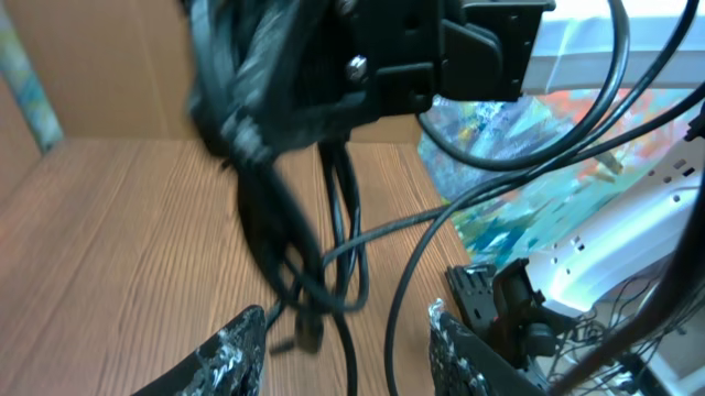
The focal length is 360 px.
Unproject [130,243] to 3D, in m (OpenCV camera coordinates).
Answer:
(-0.361, 0.073, 0.576)

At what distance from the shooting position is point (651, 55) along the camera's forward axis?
0.687 feet

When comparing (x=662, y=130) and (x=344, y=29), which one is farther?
(x=662, y=130)

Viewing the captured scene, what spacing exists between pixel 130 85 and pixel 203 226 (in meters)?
0.35

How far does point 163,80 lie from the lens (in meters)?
0.72

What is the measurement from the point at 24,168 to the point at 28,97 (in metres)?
0.14

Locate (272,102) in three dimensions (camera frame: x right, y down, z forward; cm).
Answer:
(-1.8, -2.2, 8.1)

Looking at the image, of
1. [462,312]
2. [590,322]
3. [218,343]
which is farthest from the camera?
[590,322]

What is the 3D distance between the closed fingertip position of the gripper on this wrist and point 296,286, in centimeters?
2.1

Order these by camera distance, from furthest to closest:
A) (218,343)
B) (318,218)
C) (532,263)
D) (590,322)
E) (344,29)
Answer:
(590,322)
(318,218)
(532,263)
(344,29)
(218,343)

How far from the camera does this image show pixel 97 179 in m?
0.68

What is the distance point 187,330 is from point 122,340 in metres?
0.08

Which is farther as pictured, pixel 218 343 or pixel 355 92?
pixel 355 92

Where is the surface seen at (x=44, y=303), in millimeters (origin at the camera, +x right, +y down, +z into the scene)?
(-422, 143, 484)

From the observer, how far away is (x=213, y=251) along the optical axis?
0.58m

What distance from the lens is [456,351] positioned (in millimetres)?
73

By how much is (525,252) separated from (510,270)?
3.317 ft

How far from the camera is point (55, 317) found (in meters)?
0.47

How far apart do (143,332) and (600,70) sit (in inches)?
22.03

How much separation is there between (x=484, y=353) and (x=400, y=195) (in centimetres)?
68.3

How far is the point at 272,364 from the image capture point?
45.8 centimetres

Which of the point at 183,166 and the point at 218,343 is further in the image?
the point at 183,166

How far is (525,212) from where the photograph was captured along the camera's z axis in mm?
1171

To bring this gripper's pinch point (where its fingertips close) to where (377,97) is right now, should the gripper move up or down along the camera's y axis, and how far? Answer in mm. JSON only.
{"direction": "up", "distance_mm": 72}

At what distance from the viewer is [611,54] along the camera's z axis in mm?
206

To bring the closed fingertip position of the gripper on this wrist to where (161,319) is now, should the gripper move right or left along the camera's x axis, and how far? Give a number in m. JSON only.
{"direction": "left", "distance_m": 0.262}

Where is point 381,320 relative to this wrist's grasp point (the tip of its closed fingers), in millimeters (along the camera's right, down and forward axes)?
(42, 145, 430)
